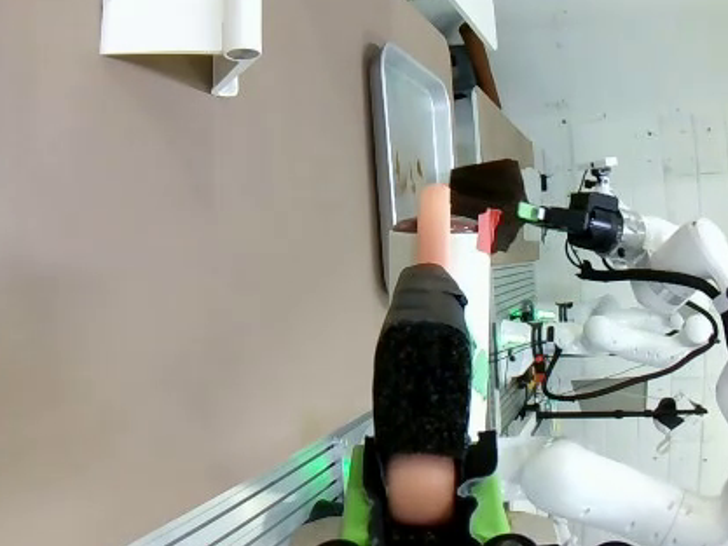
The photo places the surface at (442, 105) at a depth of 1048 millimetres.
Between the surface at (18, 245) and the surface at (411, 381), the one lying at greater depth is the surface at (18, 245).
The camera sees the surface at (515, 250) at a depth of 2417 millimetres.
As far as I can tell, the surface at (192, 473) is 462 millimetres from the camera.
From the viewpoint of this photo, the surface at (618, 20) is 3344 millimetres away.
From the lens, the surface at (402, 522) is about 116 millimetres away.
